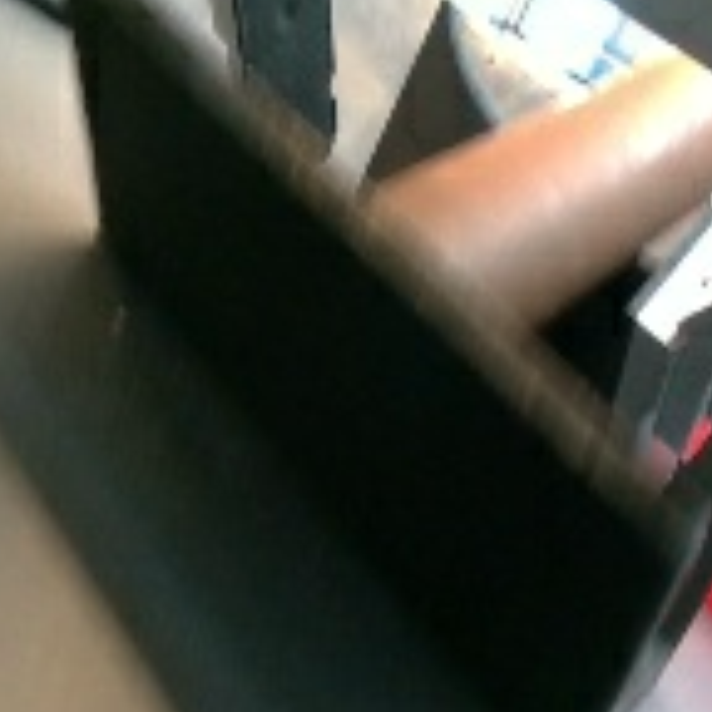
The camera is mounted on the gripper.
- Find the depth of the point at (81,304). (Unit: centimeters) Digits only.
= 13.1
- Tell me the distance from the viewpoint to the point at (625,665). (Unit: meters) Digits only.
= 0.086
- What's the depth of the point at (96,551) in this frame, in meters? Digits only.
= 0.084
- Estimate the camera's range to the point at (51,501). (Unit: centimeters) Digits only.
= 8.6
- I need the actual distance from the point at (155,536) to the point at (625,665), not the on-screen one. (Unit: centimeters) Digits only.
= 5.7
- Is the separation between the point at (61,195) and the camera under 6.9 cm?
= no
